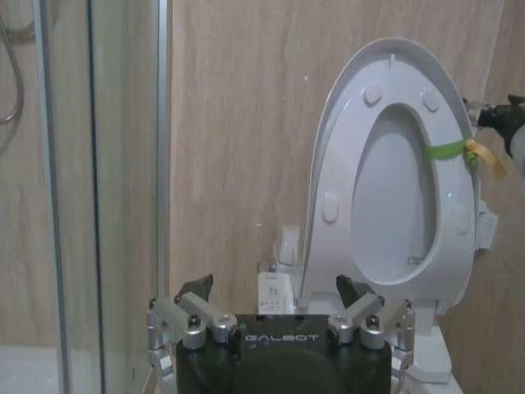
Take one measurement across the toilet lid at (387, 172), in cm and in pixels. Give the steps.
True size ≈ 38.3 cm
Edge pixels: (311, 167), (477, 179)
Size in the image = sqrt((477 - 311)^2 + (179 - 167)^2) = 166 px
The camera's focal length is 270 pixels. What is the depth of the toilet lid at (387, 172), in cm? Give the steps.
Depth = focal length * true size / size in the image = 270 * 38.3 / 166 = 62.3 cm
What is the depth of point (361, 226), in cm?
65.6
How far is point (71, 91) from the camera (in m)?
0.50
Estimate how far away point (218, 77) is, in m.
0.85
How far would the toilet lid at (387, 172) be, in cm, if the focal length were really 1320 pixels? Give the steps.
Depth = focal length * true size / size in the image = 1320 * 38.3 / 166 = 304.6 cm
